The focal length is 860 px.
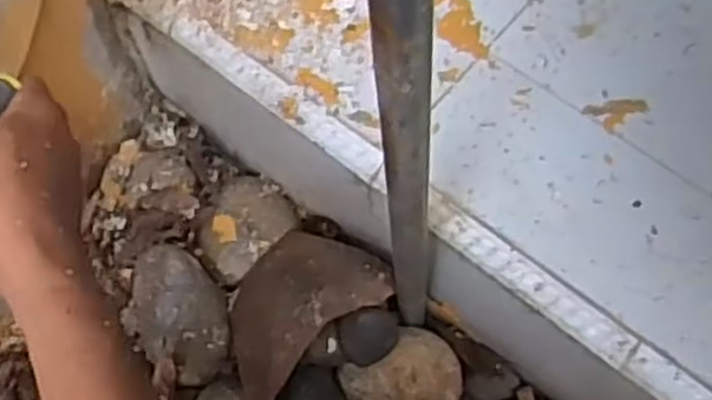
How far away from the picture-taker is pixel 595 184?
56.9 cm

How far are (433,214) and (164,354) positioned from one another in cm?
24.8

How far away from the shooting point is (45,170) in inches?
17.55

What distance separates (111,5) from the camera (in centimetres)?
66.5

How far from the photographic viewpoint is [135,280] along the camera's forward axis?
72.1cm

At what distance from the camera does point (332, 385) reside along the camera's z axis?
674 mm

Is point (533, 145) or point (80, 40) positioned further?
point (80, 40)

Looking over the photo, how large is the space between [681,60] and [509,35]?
121mm

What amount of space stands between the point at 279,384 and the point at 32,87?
27.5 cm

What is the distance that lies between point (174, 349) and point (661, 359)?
0.36 meters

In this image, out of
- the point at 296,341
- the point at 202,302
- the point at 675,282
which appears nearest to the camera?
the point at 675,282

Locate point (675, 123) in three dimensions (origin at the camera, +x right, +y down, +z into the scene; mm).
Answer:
(216, -52, 580)

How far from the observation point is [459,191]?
1.873ft

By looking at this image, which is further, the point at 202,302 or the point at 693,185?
the point at 202,302

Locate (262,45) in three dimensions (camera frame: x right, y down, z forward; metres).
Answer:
(-0.068, -0.113, 0.624)

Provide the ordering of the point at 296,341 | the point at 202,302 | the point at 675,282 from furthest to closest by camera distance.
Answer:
the point at 202,302
the point at 296,341
the point at 675,282

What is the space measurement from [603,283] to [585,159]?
8.7 cm

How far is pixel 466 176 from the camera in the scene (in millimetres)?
576

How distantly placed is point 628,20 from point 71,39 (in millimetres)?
411

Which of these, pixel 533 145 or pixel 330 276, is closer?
pixel 533 145

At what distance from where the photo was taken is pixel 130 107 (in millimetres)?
758

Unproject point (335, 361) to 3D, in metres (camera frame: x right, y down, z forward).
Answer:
(-0.016, 0.125, 0.664)

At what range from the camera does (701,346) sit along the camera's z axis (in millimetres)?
520
